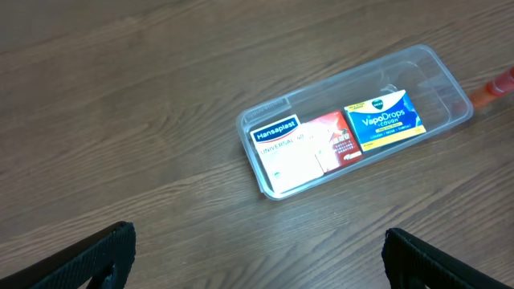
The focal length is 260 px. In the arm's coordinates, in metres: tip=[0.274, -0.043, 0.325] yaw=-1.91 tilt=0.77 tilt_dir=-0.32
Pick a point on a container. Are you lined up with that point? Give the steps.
Container: at (447, 90)
Going straight down, the gripper lands at: (259, 232)
Offset right in the picture ~ 0.278 m
Offset up in the picture ~ 0.202 m
Picture right, in the arm's axes = (cos(yaw), sin(yaw)) = (cos(-1.91), sin(-1.91)) = (-0.333, -0.943)
Picture up, in the arm's axes = (-sin(yaw), cos(yaw)) = (0.943, -0.333)
Move = offset right * picture right + offset up * picture up = 0.278 * (-0.333, -0.943) + 0.202 * (0.943, -0.333) = (0.098, -0.329) m
Target = tip + move = (0.274, -0.043) + (0.098, -0.329) = (0.372, -0.372) m
Length of the move = sqrt(0.098**2 + (-0.329)**2) = 0.343 m
Lined up (within 0.02 m)? 0.343 >= 0.02, so no
